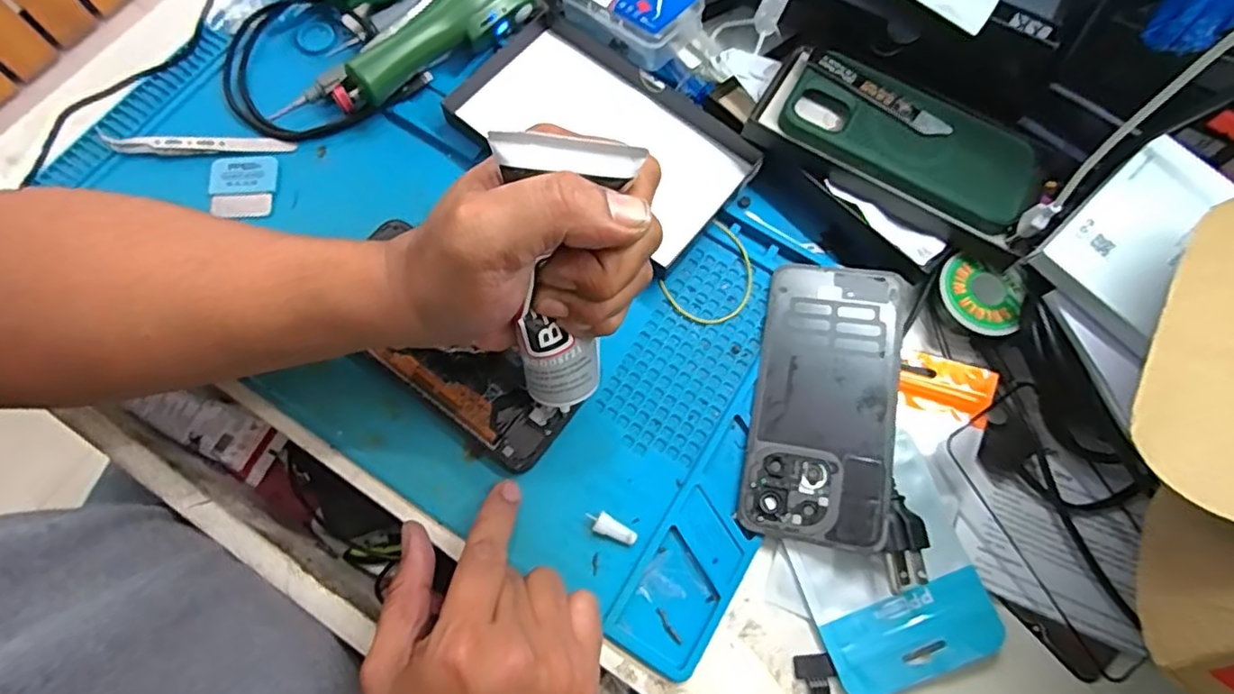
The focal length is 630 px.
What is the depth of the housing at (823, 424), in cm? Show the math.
Edges: (843, 267), (809, 542)
Actual span parallel to the image plane ≈ 15.4 cm
Span in pixels = √((843 - 809)² + (542 - 267)²) = 277 px
Distance from the camera = focal length × actual span / span in pixels = 630 × 15.4 / 277 = 35.0 cm
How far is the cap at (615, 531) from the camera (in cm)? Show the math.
Edges: (589, 515), (633, 545)
Actual span parallel to the image plane ≈ 2.8 cm
Span in pixels = √((633 - 589)² + (545 - 515)²) = 53 px
Distance from the camera = focal length × actual span / span in pixels = 630 × 2.8 / 53 = 33.3 cm
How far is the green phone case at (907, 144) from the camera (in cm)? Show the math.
Edges: (796, 81), (1032, 199)
Actual span parallel to the image plane ≈ 16.0 cm
Span in pixels = √((1032 - 796)² + (199 - 81)²) = 264 px
Distance from the camera = focal length × actual span / span in pixels = 630 × 16.0 / 264 = 38.2 cm
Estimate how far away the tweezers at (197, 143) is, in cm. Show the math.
Edges: (105, 145), (296, 147)
Actual span parallel to the image plane ≈ 11.9 cm
Span in pixels = √((296 - 105)² + (147 - 145)²) = 191 px
Distance from the camera = focal length × actual span / span in pixels = 630 × 11.9 / 191 = 39.3 cm
